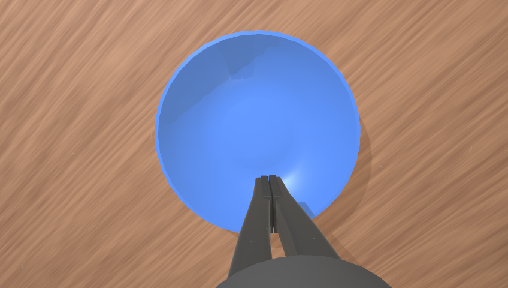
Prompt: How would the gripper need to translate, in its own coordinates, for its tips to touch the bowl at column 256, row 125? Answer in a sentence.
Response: Travel 0.008 metres left, 0.042 metres up and 0.070 metres forward.

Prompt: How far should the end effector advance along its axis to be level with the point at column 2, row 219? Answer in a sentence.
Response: It's 0.084 metres.

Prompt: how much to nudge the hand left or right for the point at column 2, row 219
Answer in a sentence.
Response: It comes to 0.311 metres left.

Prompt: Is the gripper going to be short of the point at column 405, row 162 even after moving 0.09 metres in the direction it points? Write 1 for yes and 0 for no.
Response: 0

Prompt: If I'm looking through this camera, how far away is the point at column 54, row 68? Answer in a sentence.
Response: The depth is 0.229 metres.

